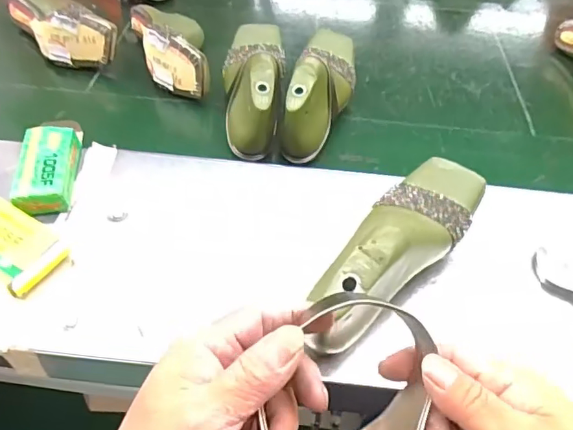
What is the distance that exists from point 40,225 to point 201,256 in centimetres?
15.5

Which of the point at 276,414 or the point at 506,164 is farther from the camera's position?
the point at 506,164

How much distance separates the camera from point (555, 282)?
0.488 meters

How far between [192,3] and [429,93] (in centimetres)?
44.5

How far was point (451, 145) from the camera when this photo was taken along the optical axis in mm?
670

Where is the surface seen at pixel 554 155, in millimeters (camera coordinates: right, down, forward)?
(352, -79, 663)

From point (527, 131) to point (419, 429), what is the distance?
0.572m

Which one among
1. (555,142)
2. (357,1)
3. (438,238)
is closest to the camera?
(438,238)

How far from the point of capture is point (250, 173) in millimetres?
552

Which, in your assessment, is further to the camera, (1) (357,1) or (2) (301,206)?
(1) (357,1)

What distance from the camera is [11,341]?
0.417m

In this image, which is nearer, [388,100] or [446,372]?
[446,372]

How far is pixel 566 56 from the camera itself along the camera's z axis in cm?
83.5

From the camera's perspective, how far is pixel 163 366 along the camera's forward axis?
25.6 cm

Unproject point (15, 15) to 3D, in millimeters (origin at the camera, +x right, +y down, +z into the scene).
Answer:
(-412, -303, 767)

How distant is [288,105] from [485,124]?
325 millimetres

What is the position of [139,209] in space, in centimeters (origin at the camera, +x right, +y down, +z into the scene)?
(-15.1, -0.6, 51.7)

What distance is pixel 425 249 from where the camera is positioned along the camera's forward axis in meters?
0.421

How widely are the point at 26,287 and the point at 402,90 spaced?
22.31 inches

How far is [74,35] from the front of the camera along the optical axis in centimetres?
69.9

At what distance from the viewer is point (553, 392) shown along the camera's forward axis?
253 mm

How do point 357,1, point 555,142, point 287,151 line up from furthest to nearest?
point 357,1, point 555,142, point 287,151

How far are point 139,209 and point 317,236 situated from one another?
0.605 ft
